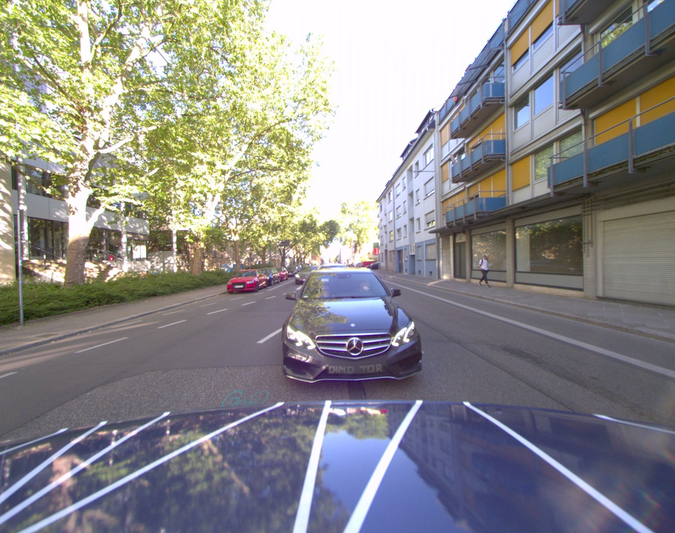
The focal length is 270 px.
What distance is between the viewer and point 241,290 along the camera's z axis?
15706mm

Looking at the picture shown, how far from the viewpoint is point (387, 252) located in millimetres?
44300

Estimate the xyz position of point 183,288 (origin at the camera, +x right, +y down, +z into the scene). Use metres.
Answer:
(-9.13, 1.28, 15.63)

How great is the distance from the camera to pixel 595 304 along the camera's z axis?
915cm

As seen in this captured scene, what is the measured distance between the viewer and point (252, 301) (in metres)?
13.0

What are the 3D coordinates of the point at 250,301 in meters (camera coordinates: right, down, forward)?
(-4.21, 1.70, 12.78)

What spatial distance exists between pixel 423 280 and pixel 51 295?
69.7 ft

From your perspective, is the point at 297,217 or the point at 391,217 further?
the point at 297,217

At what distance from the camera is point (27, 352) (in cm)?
565

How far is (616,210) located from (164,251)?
46.8 metres

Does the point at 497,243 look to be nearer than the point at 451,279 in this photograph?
Yes

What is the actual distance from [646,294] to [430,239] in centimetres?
1629

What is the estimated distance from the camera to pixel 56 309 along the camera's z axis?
8.25 m

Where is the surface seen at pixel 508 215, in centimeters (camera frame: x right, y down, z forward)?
(783, -234, 1266)

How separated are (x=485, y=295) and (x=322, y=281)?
10030 millimetres

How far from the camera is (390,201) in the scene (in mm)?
38761

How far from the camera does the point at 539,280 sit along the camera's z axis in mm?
11657

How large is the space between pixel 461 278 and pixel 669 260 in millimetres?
11146

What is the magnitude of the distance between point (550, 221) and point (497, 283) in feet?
14.6

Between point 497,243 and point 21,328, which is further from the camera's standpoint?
point 497,243

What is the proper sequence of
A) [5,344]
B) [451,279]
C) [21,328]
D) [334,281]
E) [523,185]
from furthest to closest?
[451,279]
[523,185]
[21,328]
[5,344]
[334,281]

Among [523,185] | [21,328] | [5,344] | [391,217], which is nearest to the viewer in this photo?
[5,344]

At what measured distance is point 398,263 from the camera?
3633 centimetres
